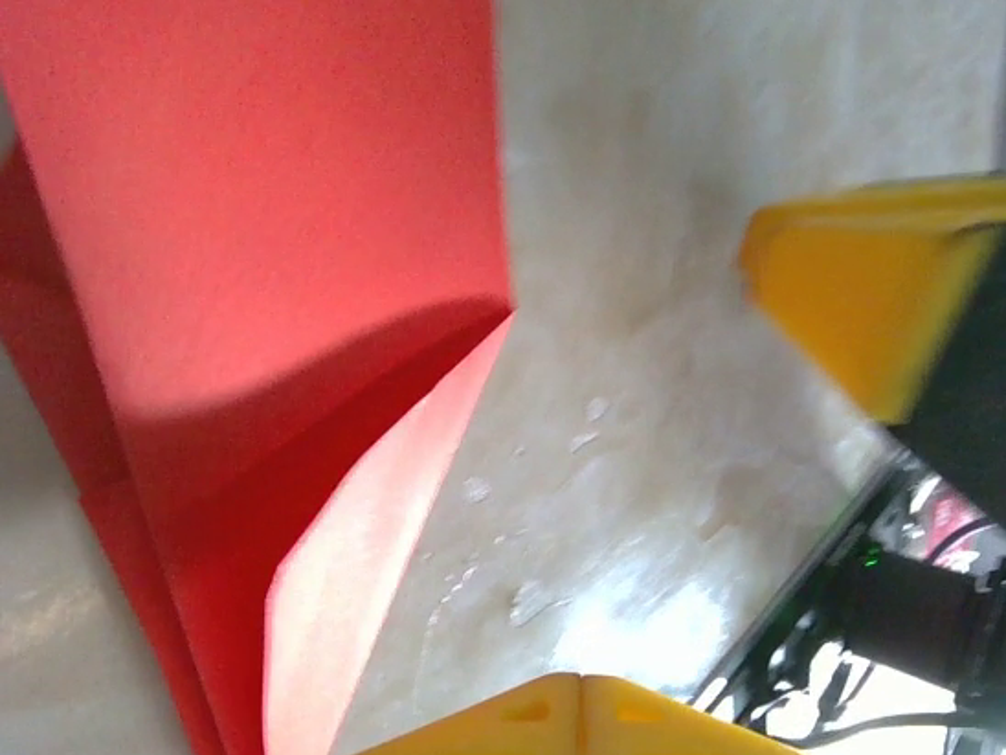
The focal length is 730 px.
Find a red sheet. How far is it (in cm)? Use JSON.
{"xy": [270, 307], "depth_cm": 12.8}
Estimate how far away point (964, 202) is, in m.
0.15
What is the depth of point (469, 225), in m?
0.16
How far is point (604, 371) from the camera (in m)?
0.21
